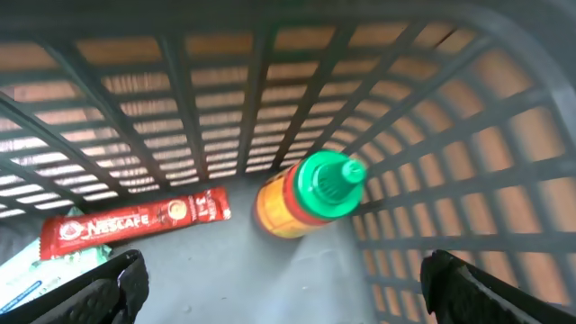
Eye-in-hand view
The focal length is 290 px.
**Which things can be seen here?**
A grey slotted basket, a red Nescafe sachet, a green and white packet, a small container with a green top, and two dark gripper tips.

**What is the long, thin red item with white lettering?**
A Nescafe sachet.

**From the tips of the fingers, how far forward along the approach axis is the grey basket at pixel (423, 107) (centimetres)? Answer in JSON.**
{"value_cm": 10.6}

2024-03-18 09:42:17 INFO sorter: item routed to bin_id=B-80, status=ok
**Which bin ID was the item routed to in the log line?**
The item was routed to bin B-80.

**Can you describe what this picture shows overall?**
The view looks down into a grey plastic basket with slotted sides. Inside are a red Nescafe sachet, a green and white packet and a small orange-yellow container with a green top. Two dark gripper tips poke in at the bottom of the picture.

